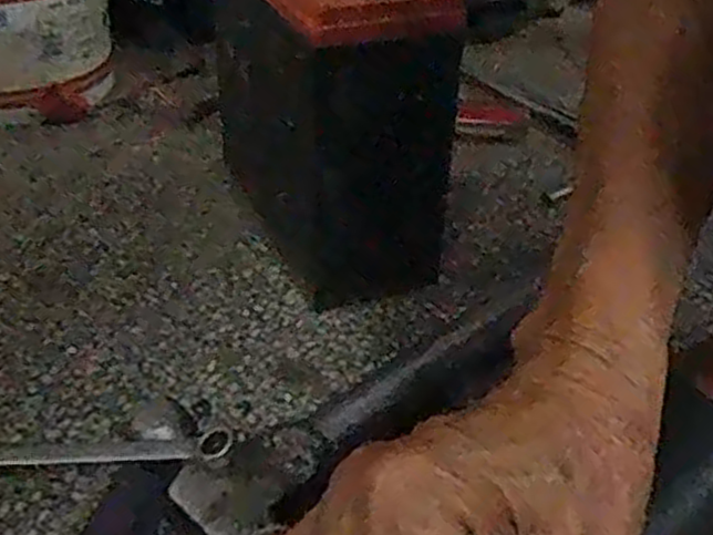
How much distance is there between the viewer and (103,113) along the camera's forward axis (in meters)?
0.662

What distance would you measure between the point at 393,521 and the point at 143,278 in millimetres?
313

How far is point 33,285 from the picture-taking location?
46.6 cm

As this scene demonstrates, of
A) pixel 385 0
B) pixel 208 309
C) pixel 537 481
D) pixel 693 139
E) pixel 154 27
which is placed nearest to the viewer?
pixel 537 481

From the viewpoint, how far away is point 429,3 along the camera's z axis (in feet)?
2.865

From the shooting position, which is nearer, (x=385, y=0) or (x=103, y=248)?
(x=103, y=248)

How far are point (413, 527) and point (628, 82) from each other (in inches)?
6.09

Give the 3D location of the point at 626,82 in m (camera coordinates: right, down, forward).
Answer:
(0.086, -0.059, 0.264)

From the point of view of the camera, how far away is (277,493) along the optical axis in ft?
1.067

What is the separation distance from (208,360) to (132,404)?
0.046 metres

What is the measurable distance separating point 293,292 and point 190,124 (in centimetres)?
21.7

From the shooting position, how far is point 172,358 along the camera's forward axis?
426mm

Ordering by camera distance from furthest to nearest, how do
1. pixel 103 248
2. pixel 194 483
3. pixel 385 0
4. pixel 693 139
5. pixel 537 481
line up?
pixel 385 0 > pixel 103 248 > pixel 194 483 > pixel 693 139 > pixel 537 481

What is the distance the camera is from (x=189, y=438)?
1.116ft

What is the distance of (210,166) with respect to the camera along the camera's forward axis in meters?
0.600

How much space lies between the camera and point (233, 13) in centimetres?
73.5

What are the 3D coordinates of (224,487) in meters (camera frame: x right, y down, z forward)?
(-0.051, 0.084, 0.327)

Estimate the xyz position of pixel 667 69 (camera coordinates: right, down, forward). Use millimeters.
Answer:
(98, -63, 261)

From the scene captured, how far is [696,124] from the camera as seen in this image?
261 millimetres

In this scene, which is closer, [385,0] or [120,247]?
[120,247]

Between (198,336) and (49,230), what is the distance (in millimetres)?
142

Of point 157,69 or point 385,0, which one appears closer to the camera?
point 157,69

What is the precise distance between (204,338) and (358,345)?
0.265 ft
